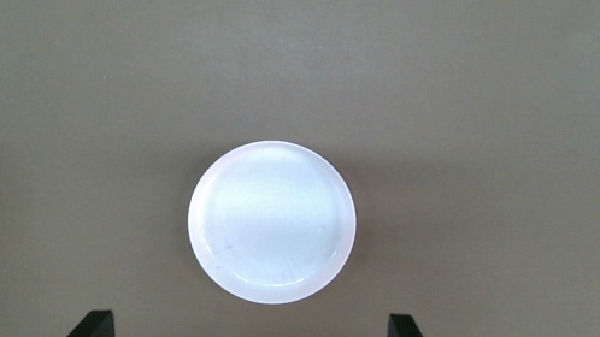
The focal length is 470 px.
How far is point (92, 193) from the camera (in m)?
0.537
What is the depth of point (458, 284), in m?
0.542
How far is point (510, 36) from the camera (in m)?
0.506
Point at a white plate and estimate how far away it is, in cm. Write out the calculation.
Position in the image: (271, 207)
Edges: (188, 222), (354, 222)
Apparent size = 354 - 188 = 166 px
Physical size: about 18.6 cm
Distance from the camera = focal length * physical size / apparent size = 470 * 18.6 / 166 = 52.7 cm
